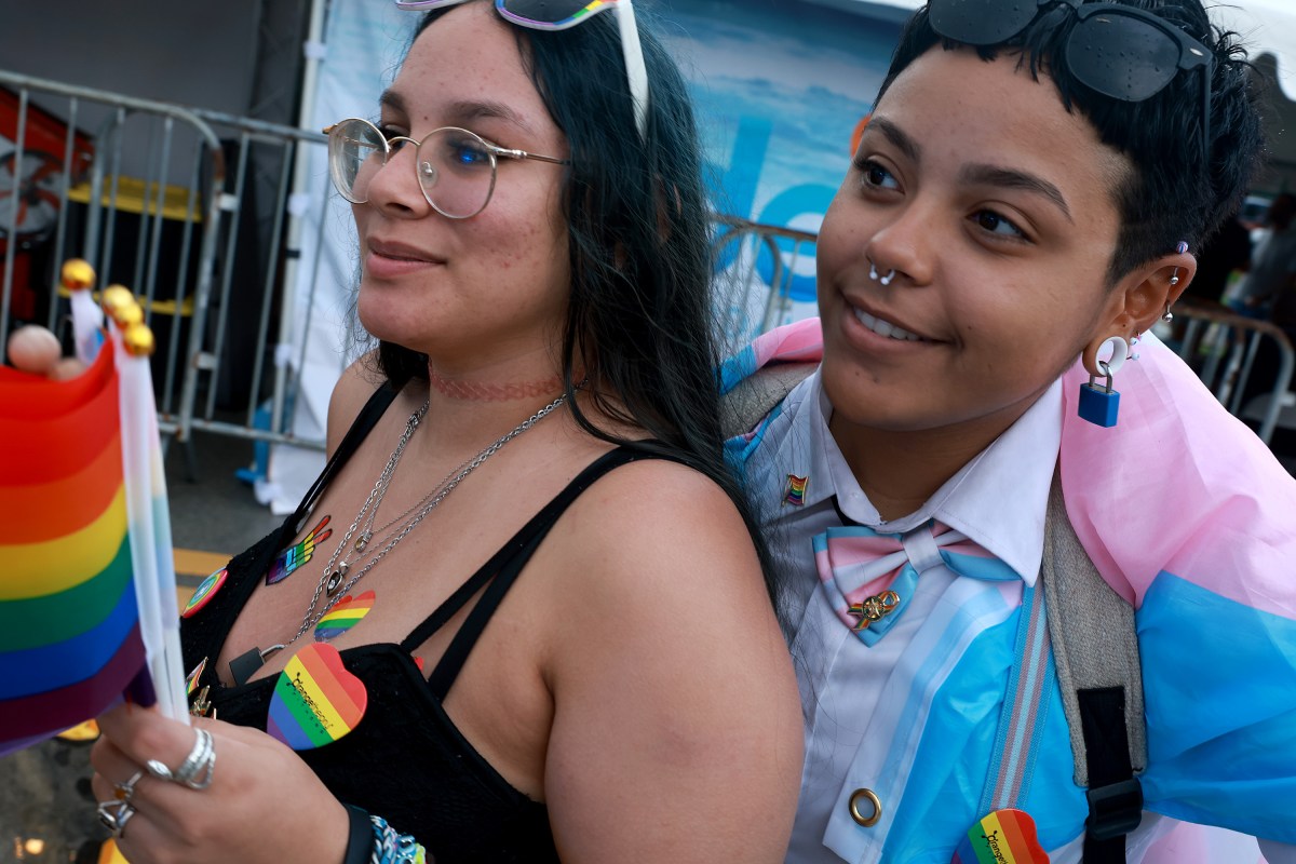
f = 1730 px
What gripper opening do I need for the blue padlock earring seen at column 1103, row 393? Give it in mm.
22 mm

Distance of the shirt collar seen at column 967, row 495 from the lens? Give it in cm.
92.7 cm

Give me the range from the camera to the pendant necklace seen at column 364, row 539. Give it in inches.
37.0 in

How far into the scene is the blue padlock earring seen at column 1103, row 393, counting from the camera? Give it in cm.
91.6 cm

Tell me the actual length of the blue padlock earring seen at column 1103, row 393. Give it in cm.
4.8 cm

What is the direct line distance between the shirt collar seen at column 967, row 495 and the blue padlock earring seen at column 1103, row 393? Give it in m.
0.090 m

